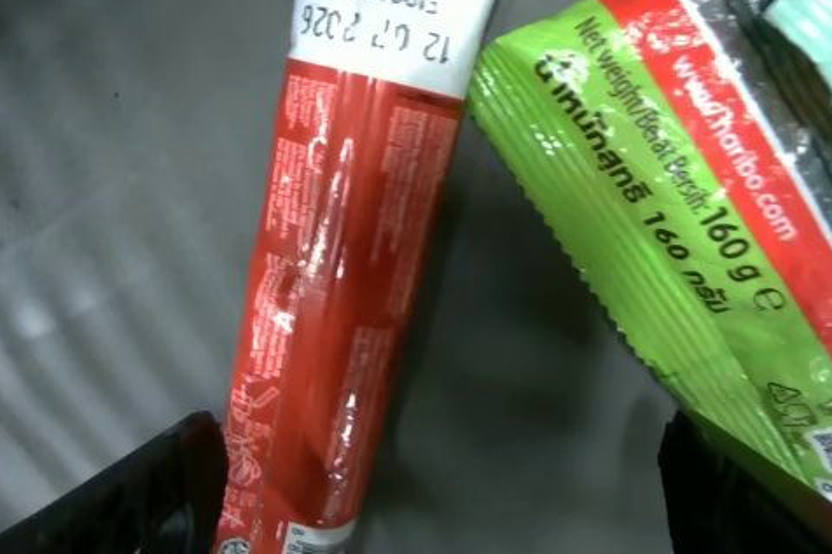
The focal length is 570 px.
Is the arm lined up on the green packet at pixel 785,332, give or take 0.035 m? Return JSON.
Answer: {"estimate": false}
